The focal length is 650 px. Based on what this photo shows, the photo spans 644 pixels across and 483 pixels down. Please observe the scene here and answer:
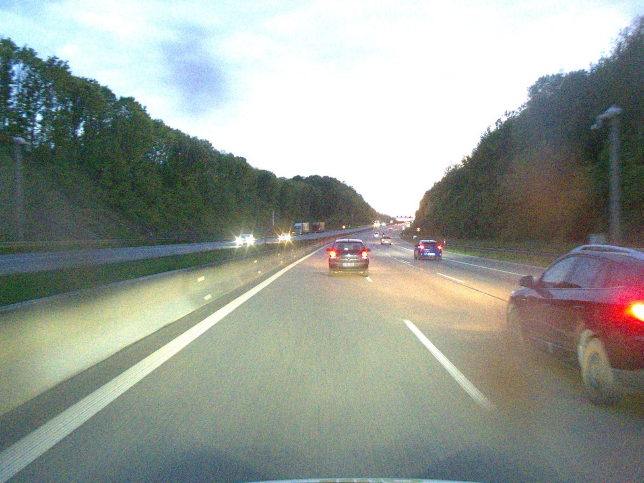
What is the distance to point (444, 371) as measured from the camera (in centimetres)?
755

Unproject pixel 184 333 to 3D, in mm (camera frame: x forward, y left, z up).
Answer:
(10155, 2140, -1363)

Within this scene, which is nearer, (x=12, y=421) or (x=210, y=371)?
(x=12, y=421)

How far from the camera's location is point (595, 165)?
6557cm

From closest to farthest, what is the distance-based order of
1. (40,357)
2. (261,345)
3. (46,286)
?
(40,357), (46,286), (261,345)

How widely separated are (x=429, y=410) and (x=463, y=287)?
15.1 metres

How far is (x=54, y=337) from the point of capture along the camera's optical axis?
696cm

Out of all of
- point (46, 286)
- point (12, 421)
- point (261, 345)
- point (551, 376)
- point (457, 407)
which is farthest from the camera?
point (261, 345)

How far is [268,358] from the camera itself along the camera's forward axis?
8247mm

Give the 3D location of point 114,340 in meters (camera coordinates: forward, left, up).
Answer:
(8.46, 2.67, -1.22)

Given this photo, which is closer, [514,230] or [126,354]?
[126,354]

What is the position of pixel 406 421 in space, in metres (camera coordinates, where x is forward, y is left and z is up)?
(5.48, -0.71, -1.44)

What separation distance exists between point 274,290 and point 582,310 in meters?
12.9

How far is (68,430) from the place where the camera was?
5.11 metres

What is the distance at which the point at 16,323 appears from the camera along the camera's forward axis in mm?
6139

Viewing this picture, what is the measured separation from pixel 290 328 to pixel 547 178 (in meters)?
71.0

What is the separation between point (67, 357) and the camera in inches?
275

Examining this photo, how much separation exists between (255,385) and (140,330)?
342 cm

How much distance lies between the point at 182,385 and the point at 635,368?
4301mm

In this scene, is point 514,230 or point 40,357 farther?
point 514,230

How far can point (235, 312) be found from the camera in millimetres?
13009

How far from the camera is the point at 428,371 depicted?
24.7 feet

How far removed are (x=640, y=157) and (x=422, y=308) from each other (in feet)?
130
